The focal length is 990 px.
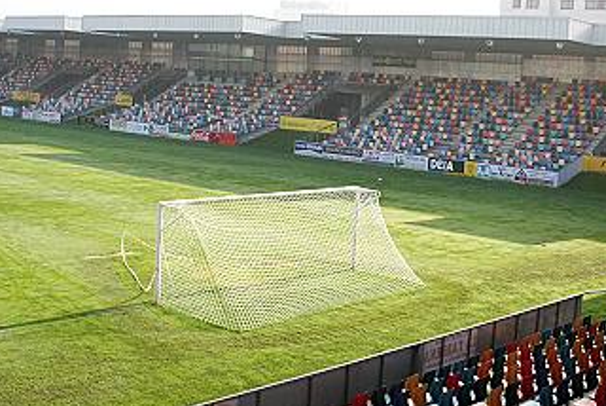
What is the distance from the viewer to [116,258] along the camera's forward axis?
82.8ft

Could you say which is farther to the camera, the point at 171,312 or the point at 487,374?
the point at 171,312

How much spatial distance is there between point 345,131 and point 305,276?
114 feet

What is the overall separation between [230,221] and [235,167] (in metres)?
17.0

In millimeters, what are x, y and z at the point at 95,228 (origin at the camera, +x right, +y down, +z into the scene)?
(-6006, 732, 29237)

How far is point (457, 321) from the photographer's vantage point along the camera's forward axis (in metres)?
20.7

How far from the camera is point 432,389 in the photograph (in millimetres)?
14304

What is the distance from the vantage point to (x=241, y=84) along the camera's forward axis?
69.2 m

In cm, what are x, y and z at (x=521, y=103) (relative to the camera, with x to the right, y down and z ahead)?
(1233, -560, 5543)

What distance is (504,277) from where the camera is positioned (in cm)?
2502

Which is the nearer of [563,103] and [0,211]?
[0,211]

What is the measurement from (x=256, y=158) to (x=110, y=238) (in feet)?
79.8

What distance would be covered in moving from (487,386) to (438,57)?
48035 millimetres

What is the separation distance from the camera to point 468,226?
3288 centimetres

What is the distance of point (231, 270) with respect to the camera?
2441cm

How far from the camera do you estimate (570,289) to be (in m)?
24.1

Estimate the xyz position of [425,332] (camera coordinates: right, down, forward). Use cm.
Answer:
(242, 256, 1968)

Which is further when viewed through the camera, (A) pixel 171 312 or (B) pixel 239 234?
(B) pixel 239 234

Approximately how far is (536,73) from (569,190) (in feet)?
45.9

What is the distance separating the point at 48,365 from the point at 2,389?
1.32 m

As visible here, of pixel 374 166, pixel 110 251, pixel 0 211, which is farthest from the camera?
pixel 374 166

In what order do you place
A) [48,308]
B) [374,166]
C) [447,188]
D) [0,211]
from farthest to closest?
[374,166] → [447,188] → [0,211] → [48,308]

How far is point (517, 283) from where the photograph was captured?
24.4m
